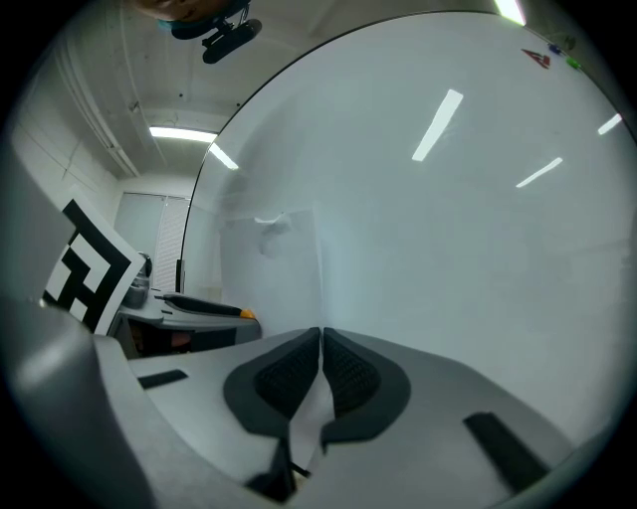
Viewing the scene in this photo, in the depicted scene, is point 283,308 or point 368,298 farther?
point 283,308

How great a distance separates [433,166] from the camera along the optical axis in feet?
0.242

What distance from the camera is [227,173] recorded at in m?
0.278

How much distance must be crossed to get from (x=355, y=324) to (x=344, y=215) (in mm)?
76

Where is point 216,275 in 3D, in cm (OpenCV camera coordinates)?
(-18.3, 3.8, 23.3)

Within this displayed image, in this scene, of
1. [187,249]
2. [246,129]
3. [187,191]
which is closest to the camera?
[246,129]

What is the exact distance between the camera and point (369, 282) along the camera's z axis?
0.298ft

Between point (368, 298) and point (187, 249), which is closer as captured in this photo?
point (368, 298)

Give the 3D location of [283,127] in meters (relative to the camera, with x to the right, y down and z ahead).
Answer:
(-0.054, -0.184, 0.177)

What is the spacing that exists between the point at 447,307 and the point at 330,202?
0.343 ft

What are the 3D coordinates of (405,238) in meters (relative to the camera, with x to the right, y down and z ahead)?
(0.050, -0.010, 0.081)

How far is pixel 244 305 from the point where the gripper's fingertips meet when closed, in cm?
10.0

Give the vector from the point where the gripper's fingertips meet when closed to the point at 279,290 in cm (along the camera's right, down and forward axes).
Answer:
(-3.3, -1.8, 3.4)

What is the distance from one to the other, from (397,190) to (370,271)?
0.056 meters

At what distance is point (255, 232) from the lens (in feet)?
0.519

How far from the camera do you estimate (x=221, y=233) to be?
207 mm

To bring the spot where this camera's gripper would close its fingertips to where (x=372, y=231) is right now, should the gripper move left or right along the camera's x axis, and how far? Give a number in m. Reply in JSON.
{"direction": "right", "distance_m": 0.041}

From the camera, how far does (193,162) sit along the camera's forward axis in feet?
7.633

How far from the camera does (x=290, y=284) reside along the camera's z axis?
13.6 centimetres

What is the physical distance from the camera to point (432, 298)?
6.9cm

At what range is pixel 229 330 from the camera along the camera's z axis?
10.6cm

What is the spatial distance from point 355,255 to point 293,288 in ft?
0.223

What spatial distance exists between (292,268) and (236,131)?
18.03 inches

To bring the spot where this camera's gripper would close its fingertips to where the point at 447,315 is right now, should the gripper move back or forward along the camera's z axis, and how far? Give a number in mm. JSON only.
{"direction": "back", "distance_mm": 43}

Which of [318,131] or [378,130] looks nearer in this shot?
[378,130]

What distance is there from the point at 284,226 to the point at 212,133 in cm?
268.2

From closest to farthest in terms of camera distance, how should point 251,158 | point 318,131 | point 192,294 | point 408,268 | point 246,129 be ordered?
point 408,268 < point 318,131 < point 251,158 < point 246,129 < point 192,294
